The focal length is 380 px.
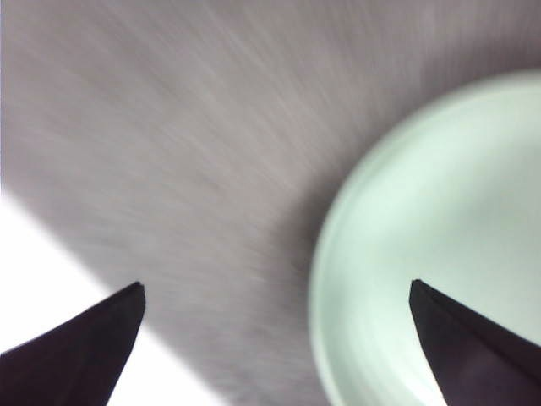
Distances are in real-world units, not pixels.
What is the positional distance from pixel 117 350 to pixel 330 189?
0.131 meters

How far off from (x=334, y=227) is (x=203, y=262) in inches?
3.00

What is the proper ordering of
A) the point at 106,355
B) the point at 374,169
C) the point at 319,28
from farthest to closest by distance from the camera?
1. the point at 319,28
2. the point at 374,169
3. the point at 106,355

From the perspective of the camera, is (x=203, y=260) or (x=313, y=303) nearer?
(x=313, y=303)

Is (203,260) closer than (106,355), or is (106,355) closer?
(106,355)

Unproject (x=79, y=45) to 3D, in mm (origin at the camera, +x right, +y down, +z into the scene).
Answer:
(-106, -84, 206)

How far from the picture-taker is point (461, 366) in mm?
87

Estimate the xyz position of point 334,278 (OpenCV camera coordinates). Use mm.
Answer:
(27, 37, 184)

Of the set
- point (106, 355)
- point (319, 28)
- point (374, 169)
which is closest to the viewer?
point (106, 355)

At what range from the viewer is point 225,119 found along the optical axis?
203mm

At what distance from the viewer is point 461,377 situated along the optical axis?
0.087 metres

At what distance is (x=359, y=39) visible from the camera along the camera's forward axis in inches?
7.65

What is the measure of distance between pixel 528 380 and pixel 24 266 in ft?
0.778

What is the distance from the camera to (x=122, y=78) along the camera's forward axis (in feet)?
0.674

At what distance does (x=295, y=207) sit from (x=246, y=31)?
95 millimetres

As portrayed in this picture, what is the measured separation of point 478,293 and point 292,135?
121 mm

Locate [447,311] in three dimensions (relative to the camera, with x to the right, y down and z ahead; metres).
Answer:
(0.041, 0.026, 0.092)

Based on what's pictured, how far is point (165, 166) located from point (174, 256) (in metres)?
0.049

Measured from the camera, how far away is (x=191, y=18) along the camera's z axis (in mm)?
200

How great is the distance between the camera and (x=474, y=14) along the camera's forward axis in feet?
0.621

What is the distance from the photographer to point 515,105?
6.75 inches

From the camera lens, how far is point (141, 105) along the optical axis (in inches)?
8.10
